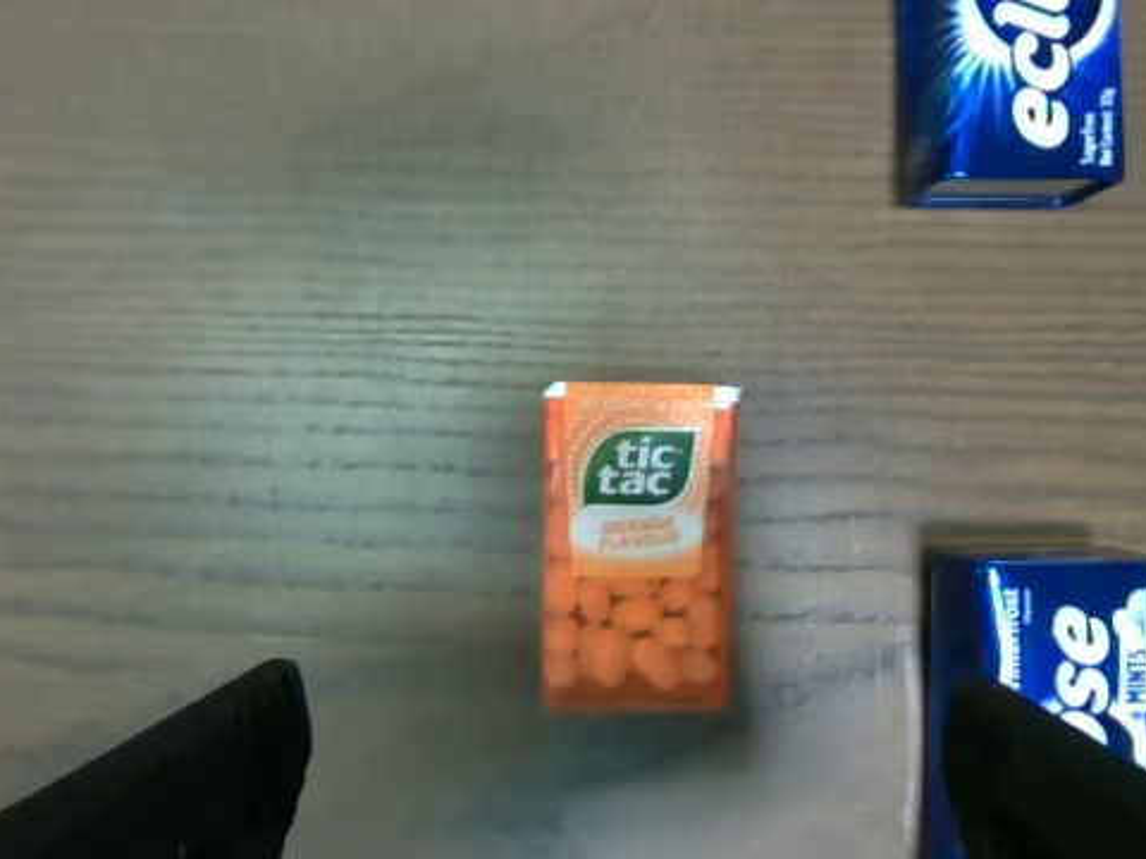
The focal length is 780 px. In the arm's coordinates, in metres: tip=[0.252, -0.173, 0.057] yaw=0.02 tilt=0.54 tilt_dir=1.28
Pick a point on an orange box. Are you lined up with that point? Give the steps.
Orange box: at (638, 588)
Where the gripper would land: (576, 622)
Offset right in the picture ≈ 0.012 m
Offset up in the picture ≈ 0.008 m
Picture right, in the arm's axes = (cos(yaw), sin(yaw)) = (cos(0.02), sin(0.02)) = (1.000, 0.020)
Picture up, in the arm's axes = (-sin(yaw), cos(yaw)) = (-0.020, 1.000)
Move = offset right * picture right + offset up * picture up = 0.012 * (1.000, 0.020) + 0.008 * (-0.020, 1.000) = (0.012, 0.008) m
Goal = tip + move = (0.252, -0.173) + (0.012, 0.008) = (0.264, -0.165) m
Length of the move = sqrt(0.012^2 + 0.008^2) = 0.014 m
Lined up (within 0.02 m)? 0.014 < 0.02, so yes
